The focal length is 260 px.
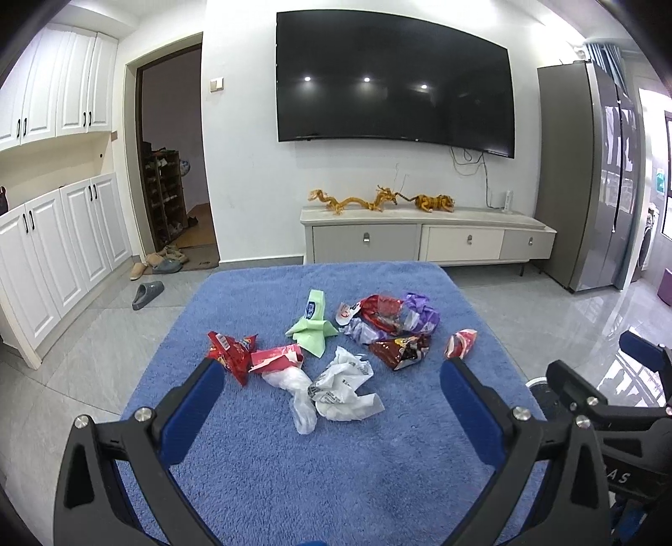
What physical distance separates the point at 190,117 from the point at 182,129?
6.97 inches

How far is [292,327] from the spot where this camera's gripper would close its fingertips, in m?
0.275

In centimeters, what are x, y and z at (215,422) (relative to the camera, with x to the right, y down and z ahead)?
(-14.4, 17.2, 26.1)

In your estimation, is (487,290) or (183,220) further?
(183,220)

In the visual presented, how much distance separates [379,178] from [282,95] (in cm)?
75.0

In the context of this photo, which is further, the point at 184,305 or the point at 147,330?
the point at 184,305

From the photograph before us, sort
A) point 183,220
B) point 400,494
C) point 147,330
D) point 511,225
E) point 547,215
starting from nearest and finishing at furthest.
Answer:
point 400,494, point 147,330, point 511,225, point 547,215, point 183,220

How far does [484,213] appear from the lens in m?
1.453

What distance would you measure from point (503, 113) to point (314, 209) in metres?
1.457

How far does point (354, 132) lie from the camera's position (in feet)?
4.058

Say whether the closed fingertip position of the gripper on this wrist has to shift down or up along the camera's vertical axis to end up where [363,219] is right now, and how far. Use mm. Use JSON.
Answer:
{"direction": "up", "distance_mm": 357}

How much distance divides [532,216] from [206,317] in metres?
2.300

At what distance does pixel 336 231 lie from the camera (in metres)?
1.268

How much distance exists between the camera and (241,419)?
0.886 ft

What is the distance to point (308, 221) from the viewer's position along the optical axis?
4.059 feet

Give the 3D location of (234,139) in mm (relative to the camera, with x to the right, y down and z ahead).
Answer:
(-569, -839, 1258)

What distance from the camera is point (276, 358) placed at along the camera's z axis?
1.052ft

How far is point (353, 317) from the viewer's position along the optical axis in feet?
1.404

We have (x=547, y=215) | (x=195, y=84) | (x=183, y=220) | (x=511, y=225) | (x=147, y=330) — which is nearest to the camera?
(x=147, y=330)

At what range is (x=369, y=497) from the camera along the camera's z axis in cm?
18.4

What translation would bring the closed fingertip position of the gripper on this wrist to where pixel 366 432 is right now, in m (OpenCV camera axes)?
(0.039, 0.133, 0.124)

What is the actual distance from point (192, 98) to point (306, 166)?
2053mm

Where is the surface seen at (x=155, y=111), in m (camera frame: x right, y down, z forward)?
(-1.754, -1.701, 1.657)

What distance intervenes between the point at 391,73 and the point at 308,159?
2.370ft

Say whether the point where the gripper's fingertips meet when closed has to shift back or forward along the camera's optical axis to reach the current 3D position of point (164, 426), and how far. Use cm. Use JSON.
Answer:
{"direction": "back", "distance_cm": 7.2}

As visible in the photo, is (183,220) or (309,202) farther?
(183,220)

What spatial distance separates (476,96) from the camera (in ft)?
3.631
